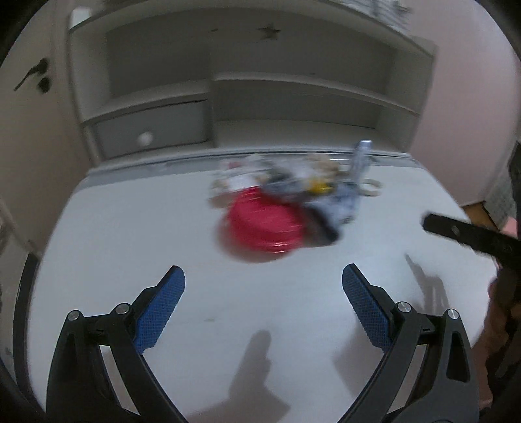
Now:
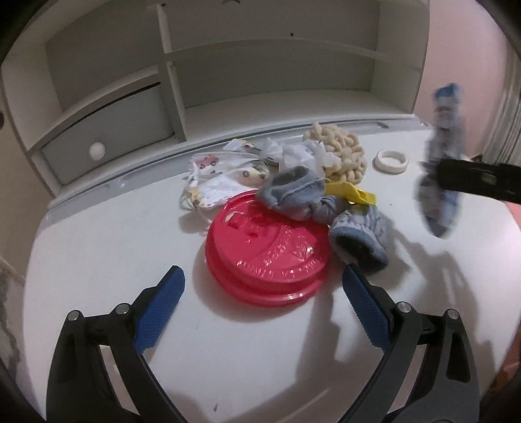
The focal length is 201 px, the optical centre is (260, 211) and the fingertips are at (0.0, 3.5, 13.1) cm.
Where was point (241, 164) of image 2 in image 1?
[258, 170]
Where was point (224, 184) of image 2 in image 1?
[244, 181]
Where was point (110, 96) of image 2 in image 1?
[164, 101]
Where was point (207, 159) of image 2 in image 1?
[234, 164]
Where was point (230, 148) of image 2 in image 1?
[251, 159]
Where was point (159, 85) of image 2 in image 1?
[205, 101]
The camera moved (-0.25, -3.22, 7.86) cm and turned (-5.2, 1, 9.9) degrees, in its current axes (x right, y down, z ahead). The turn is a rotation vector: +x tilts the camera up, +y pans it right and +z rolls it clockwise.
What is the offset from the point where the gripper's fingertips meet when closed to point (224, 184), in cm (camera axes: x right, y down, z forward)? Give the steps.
Match in image 1: (244, 181)
Lens distortion: small
Without the rotation = (244, 181) rotated by (5.2, -1, -9.9) degrees = (234, 166)
Shift in y = 166 - 184 = -18 px
Pixels from centre = 166 - 211 = -45 px
Depth = (focal length × move down - pixels from centre × move ahead) / shift = (201 × (-3.22) - (-45) × 7.86) / (-18) = (-647.22 - (-353.7)) / (-18) = -293.52 / (-18) = 16.3 cm
Right of the camera = (x - centre x) × depth / focal length = (224 - 260) × 16.3 / 201 = -2.9 cm
Down from the camera = (y - centre y) × depth / focal length = (184 - 211) × 16.3 / 201 = -2.2 cm
From the fingertips = (right, down, depth) - fingertips = (-2.9, -2.2, 16.3) - (0.0, 3.5, 13.1) = (-2.9, -5.7, 3.2) cm
Between the fingers? no
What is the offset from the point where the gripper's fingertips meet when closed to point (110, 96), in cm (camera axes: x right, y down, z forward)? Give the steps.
Match in image 1: (164, 101)
Lens distortion: too large to triangulate
Depth ≈ 15.9 cm
Right of the camera ≈ -18.1 cm
Down from the camera ≈ -13.8 cm
From the fingertips = (right, down, depth) - fingertips = (-18.1, -13.8, 15.9) - (0.0, 3.5, 13.1) = (-18.1, -17.3, 2.8) cm
Between the fingers? no
